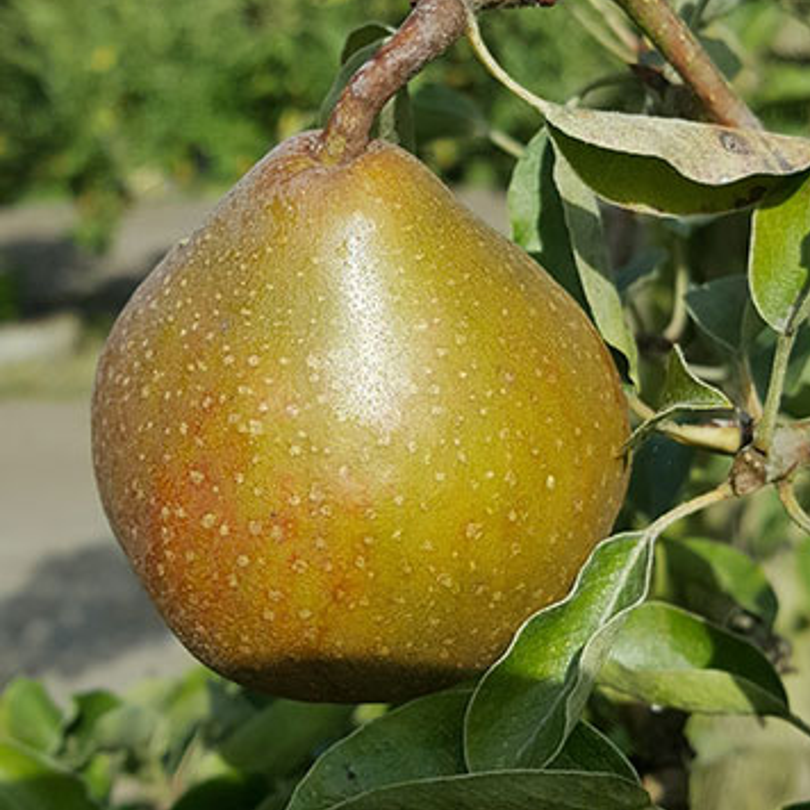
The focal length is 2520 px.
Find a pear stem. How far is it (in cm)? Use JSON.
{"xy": [456, 14], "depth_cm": 35.8}
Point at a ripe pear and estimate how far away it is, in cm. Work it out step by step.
Location: (353, 433)
Edge pixels: (299, 137), (403, 697)
Span in the image = sqrt((403 - 299)^2 + (697 - 137)^2) = 570 px
Real span ≈ 8.2 cm
Depth = focal length * real span / span in the image = 2520 * 8.2 / 570 = 36.3 cm
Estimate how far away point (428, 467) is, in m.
0.36
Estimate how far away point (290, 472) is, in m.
0.35
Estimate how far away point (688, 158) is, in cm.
37.3
